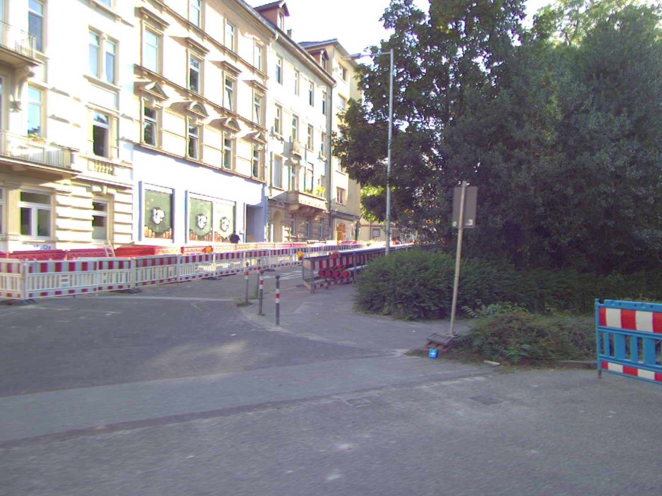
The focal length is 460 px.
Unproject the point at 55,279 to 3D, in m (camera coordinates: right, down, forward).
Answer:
(-7.39, 0.82, 12.16)

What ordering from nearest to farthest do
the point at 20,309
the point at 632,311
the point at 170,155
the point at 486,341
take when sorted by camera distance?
the point at 632,311 → the point at 486,341 → the point at 20,309 → the point at 170,155

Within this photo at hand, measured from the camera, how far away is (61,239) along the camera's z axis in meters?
18.6

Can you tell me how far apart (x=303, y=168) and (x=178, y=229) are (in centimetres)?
1580

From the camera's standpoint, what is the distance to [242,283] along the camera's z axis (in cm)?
1661

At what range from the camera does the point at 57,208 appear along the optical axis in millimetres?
18551

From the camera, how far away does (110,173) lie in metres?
21.0

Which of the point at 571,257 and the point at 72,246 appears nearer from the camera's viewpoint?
the point at 571,257

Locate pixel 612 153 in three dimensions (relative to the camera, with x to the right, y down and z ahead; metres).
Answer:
(8.03, -2.58, 13.26)

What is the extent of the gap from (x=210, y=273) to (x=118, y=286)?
4.77 m

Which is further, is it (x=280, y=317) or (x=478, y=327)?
(x=280, y=317)

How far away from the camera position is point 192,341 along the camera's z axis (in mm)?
7511

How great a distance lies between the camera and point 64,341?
7145mm

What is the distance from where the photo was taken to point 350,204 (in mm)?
48538

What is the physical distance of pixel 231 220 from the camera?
96.8 ft

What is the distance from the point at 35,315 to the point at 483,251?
36.6ft

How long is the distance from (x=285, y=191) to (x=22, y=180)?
20.4 metres

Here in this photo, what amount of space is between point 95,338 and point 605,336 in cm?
872

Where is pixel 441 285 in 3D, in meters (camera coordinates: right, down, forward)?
(2.65, 0.88, 11.01)

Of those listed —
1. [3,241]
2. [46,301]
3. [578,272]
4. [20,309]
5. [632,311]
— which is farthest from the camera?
[3,241]

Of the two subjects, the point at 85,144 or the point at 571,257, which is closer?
the point at 571,257

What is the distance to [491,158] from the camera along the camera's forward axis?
11.6 metres

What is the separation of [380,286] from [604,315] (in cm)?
545
